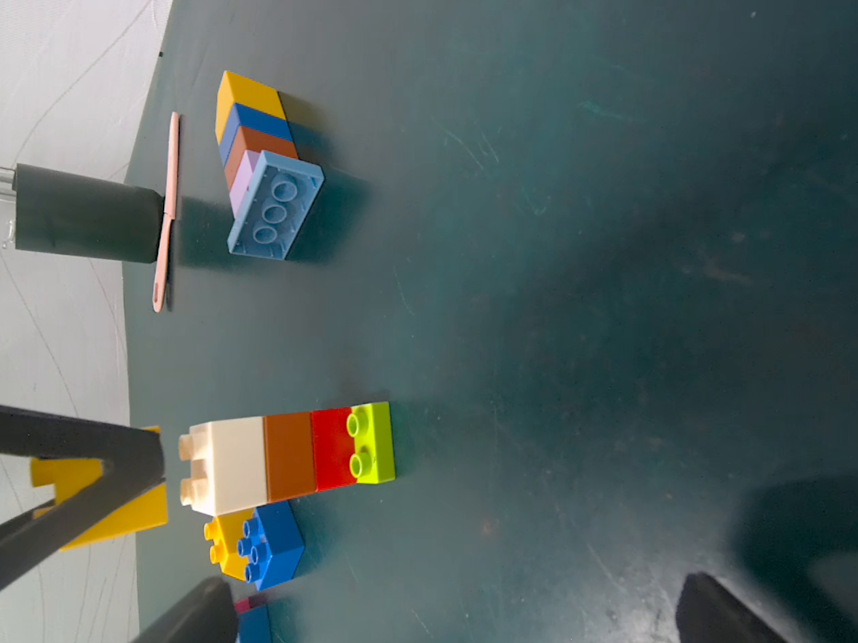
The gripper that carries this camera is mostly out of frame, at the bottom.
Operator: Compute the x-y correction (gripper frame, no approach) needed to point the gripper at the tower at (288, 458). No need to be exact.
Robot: To line the gripper up with the tower at (288, 458) in its own frame, it should move 6 cm left and 3 cm down.
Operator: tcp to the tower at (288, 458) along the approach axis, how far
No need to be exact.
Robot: Along the gripper's pointing direction, the tower at (288, 458) lies ahead of the fingertips by 8 cm.
